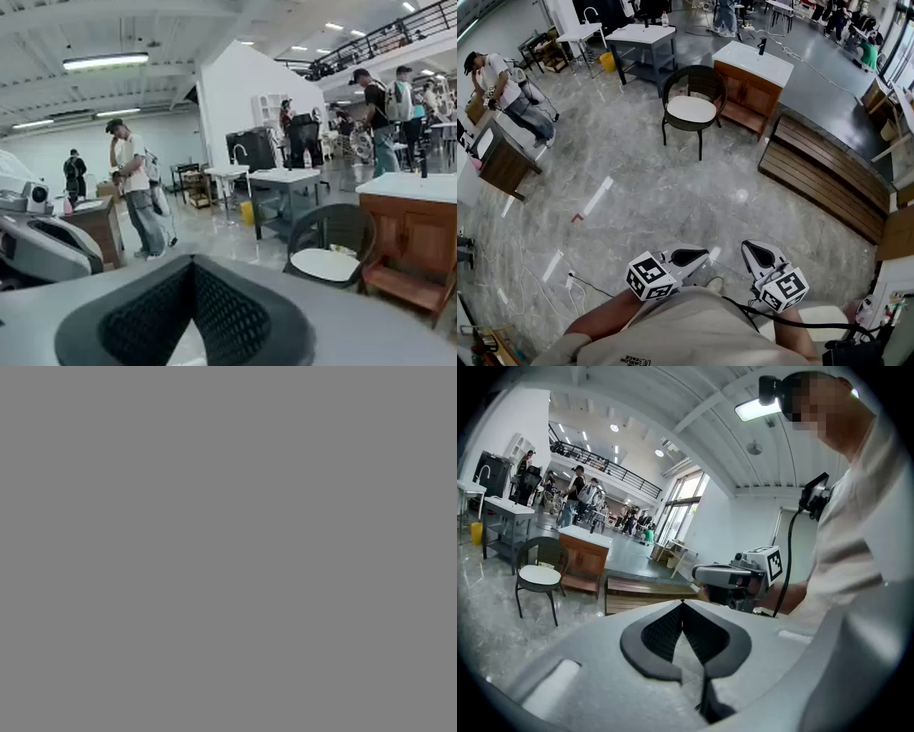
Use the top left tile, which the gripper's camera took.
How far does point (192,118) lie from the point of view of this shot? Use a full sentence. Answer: Along the camera's viewing axis, point (192,118) is 5.65 m out.
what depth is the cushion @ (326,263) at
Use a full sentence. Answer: The estimated depth of the cushion @ (326,263) from the camera is 1.22 m.
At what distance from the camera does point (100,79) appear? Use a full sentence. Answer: The camera is separated from point (100,79) by 3.38 m.
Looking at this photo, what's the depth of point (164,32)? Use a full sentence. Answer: The photo places point (164,32) at a depth of 2.54 m.
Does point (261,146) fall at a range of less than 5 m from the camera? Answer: Yes.
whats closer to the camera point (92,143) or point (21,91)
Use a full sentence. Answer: Of point (21,91) and point (92,143), the one nearer the lens is point (21,91).
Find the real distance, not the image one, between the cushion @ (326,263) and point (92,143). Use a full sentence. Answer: The direct distance between the cushion @ (326,263) and point (92,143) works out to 5.56 m.
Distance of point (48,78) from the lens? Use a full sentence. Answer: From the viewpoint of this photo, point (48,78) is 2.78 m away.
